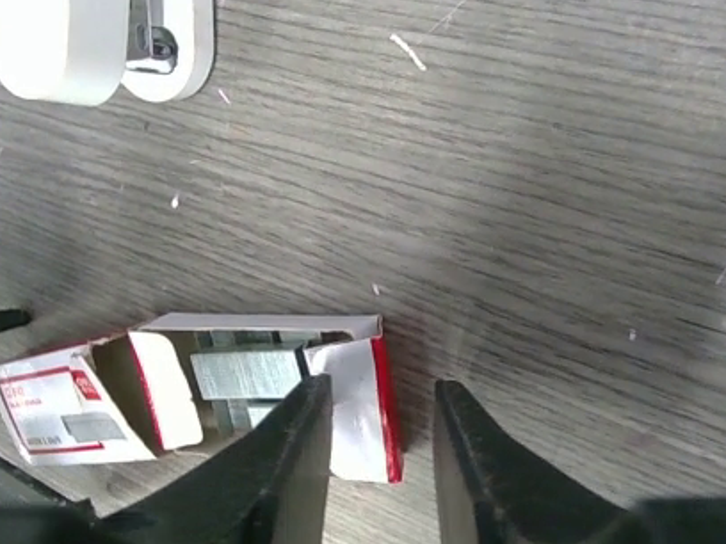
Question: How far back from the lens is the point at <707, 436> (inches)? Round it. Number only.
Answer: 5

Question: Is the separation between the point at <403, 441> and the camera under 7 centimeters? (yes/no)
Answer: no

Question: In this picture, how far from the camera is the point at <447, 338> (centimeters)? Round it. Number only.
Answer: 15

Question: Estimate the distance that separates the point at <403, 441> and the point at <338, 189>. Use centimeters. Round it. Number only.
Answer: 6

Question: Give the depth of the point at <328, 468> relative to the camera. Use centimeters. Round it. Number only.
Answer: 15

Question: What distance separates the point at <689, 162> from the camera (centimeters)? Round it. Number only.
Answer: 12

